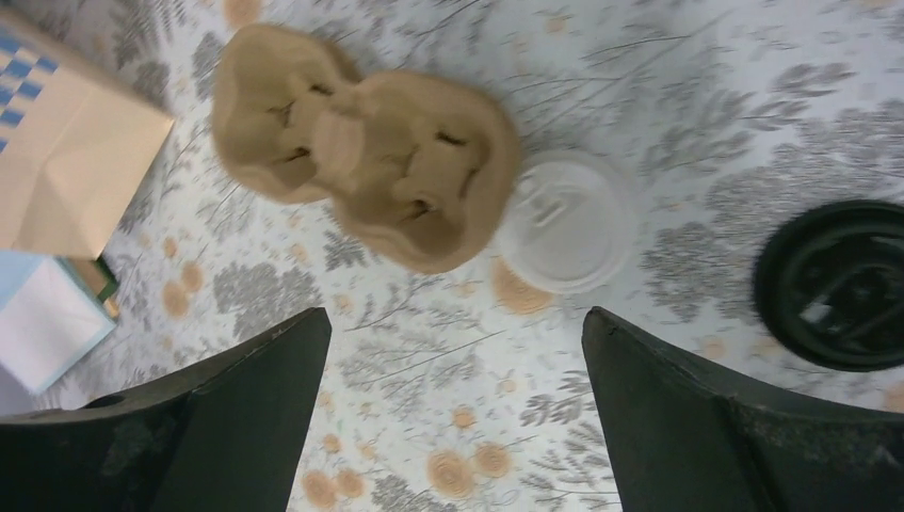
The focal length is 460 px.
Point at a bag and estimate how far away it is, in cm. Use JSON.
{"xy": [83, 132], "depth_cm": 36.1}
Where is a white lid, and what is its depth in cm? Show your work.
Position in the image: (566, 235)
Opposite edges: (546, 289), (595, 156)
Size in the image = √((595 - 546)² + (289 - 156)²) = 142 px
True size ≈ 8.8 cm
Depth = focal length · true size / size in the image = 460 · 8.8 / 142 = 28.5 cm
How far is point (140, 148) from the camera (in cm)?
40.6
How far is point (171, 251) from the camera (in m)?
0.456
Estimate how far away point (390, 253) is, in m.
0.273
